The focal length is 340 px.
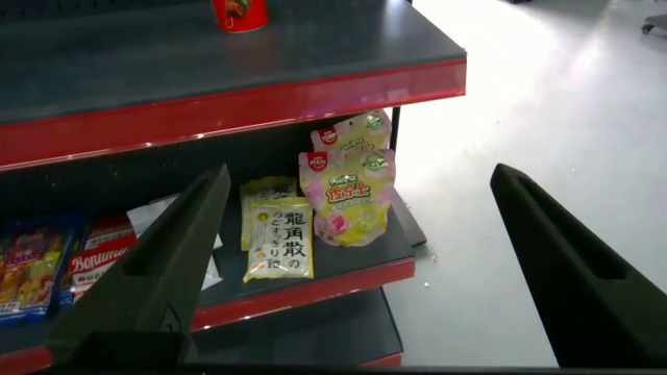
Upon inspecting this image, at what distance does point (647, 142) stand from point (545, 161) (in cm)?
59.5

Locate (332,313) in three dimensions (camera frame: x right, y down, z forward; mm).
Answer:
(-5, 377, 1030)

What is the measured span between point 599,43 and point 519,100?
1026 mm

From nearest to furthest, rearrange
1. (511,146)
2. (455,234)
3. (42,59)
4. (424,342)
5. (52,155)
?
1. (52,155)
2. (42,59)
3. (424,342)
4. (455,234)
5. (511,146)

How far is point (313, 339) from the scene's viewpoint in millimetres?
981

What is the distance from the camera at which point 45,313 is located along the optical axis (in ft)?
1.983

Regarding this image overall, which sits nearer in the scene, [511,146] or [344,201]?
[344,201]

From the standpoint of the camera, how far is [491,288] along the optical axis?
49.53 inches

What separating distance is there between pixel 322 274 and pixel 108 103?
0.466 m

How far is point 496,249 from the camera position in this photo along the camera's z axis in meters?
1.370

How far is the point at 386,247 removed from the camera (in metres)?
0.709

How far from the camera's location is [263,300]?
0.646 metres

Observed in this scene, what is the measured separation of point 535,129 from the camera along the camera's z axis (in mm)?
1866

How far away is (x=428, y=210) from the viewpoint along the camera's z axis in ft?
4.964

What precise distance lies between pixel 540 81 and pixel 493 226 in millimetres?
1249

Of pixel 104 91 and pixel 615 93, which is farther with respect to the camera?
pixel 615 93

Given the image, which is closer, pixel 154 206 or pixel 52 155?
pixel 52 155

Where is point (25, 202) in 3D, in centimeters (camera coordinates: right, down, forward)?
(-65.5, 3.4, 72.7)

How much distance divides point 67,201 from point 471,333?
1204 mm

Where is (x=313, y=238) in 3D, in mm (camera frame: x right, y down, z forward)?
(-45, 107, 722)

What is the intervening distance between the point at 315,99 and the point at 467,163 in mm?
1518

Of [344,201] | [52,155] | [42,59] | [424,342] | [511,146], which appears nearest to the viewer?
[52,155]

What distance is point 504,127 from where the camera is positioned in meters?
1.878
